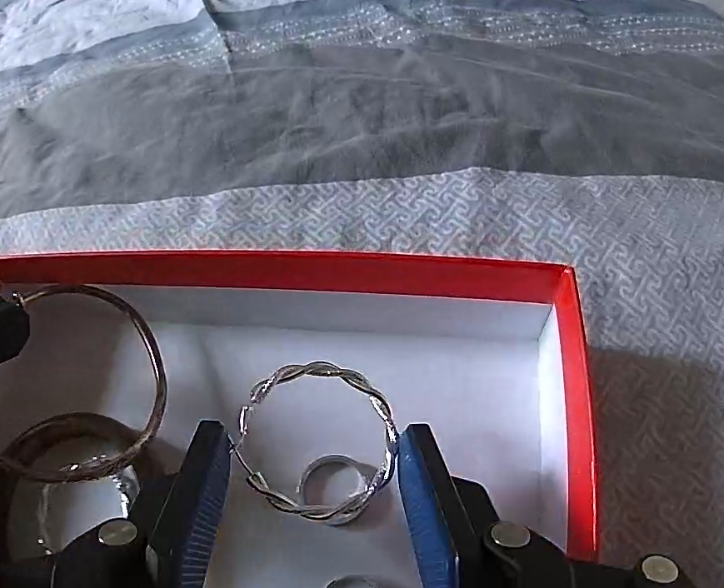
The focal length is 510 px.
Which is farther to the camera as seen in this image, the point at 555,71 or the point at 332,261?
the point at 555,71

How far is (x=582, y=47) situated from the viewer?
291 mm

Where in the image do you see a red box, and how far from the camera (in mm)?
(572, 404), 114 mm

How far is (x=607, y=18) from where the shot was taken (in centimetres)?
32.8

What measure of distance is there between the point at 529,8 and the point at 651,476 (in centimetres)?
34.6

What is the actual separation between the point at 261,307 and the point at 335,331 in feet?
0.081

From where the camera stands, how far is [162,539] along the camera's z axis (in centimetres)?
6.9

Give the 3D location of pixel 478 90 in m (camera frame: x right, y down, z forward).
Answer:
(0.062, -0.105, 0.247)

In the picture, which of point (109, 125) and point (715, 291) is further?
point (109, 125)

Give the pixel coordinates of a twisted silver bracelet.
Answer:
(320, 375)

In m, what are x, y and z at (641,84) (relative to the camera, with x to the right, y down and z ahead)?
(0.169, -0.124, 0.257)

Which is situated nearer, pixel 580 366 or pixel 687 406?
pixel 580 366

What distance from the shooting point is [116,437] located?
14.7 cm

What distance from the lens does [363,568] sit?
0.411 ft

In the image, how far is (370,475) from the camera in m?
0.140

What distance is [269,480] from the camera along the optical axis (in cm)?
14.1

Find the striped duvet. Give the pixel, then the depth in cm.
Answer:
(302, 112), 24.8 cm

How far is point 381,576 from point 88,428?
0.105 metres

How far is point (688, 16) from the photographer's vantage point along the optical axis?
1.085 ft

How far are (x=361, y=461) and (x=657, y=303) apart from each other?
0.381 feet
